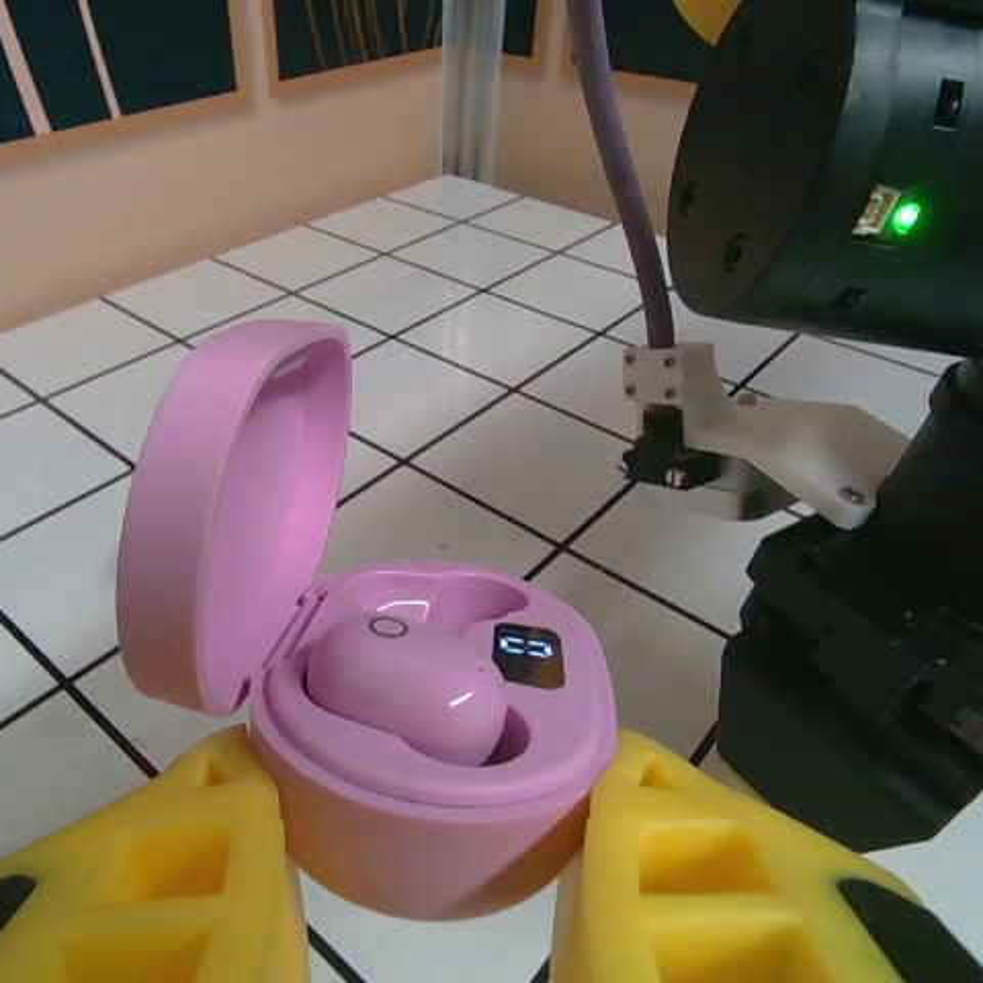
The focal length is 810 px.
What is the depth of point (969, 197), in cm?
11.3
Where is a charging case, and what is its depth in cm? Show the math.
Location: (412, 834)
Edge pixels: (158, 412), (551, 880)
Size in the image = √((551 − 158)² + (880 − 412)²) = 611 px
Real size ≈ 5.7 cm
Depth = focal length × real size ÷ size in the image = 810 × 5.7 ÷ 611 = 7.6 cm
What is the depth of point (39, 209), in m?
0.542
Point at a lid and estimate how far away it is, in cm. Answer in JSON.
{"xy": [230, 605], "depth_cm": 9.4}
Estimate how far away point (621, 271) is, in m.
0.633
